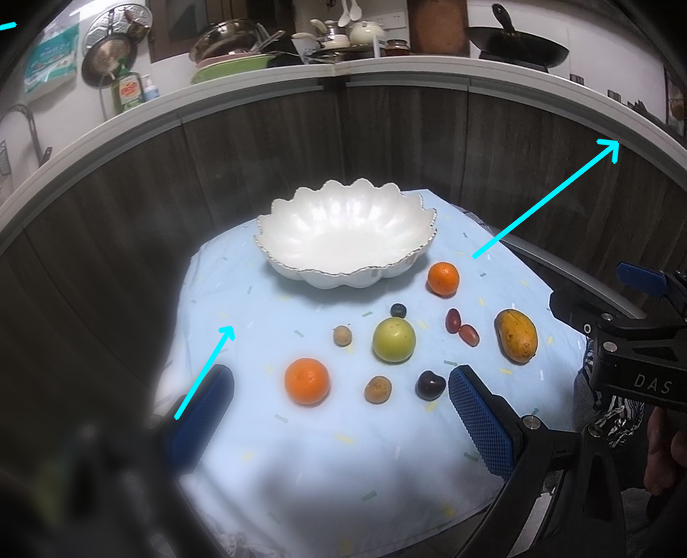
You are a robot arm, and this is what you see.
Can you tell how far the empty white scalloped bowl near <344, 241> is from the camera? approx. 45.0 cm
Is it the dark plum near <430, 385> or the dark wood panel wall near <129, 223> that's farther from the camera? the dark wood panel wall
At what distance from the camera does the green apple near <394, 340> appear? approx. 25.9 cm
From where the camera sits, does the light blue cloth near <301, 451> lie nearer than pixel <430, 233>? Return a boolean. true
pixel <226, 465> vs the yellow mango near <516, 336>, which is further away the yellow mango near <516, 336>
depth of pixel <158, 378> approx. 58.1 cm
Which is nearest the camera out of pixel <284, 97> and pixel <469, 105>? pixel <469, 105>
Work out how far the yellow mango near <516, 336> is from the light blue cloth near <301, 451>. approx. 25.8 cm
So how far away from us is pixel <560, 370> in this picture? approx. 22.6 cm
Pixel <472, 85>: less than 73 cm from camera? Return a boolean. true
